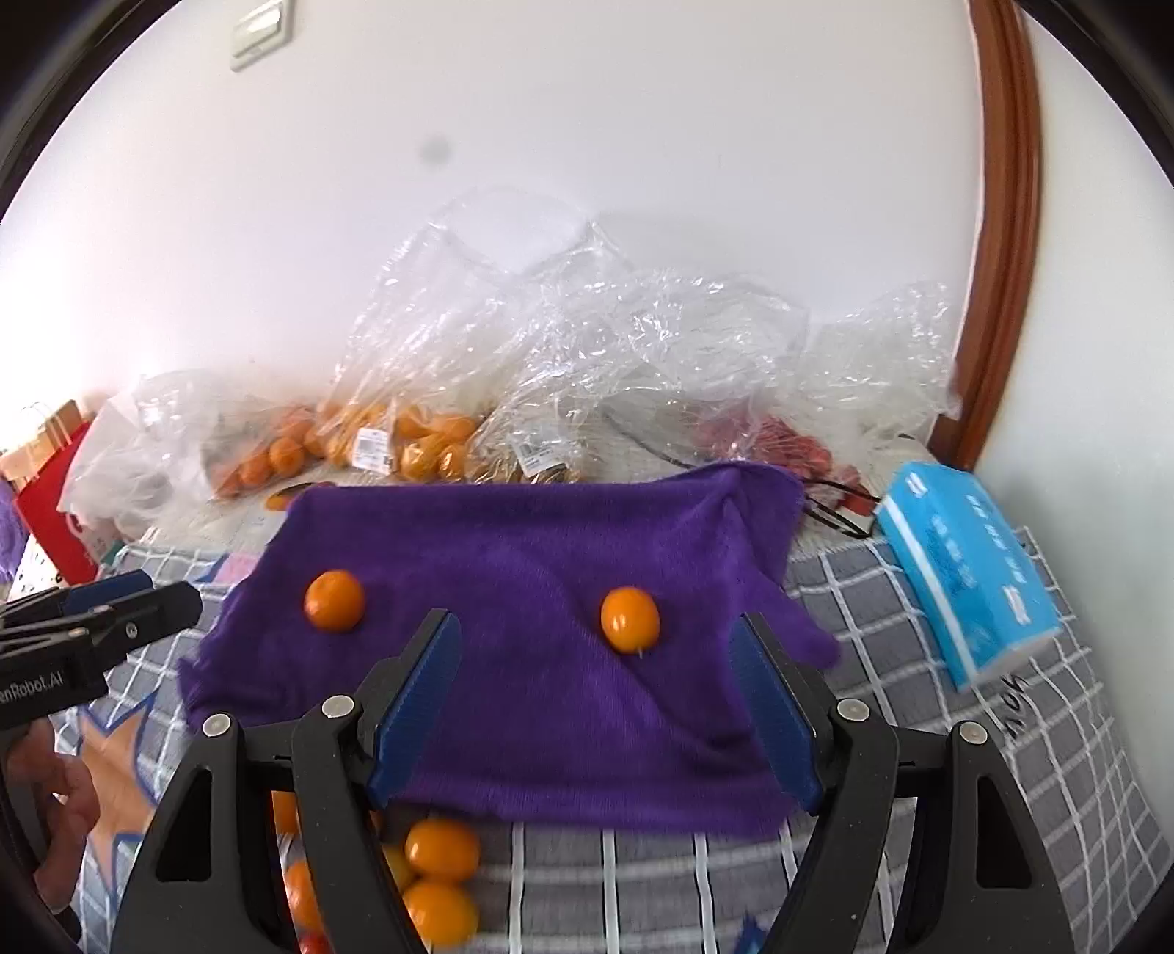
Question: Which way should the camera turn, left or right, for the blue tissue pack to still be visible after whatever is at the centre of the current view has left the frame?
Answer: right

Question: If I put my fingers on the left side of the smaller orange fruit @ [629, 618], from the camera's view, are they between the smaller orange fruit @ [629, 618] and the blue tissue pack?
Answer: no

Question: Going straight to the mandarin @ [334, 600] from the smaller orange fruit @ [629, 618], does the wrist move toward the image's right or left side?
Answer: left

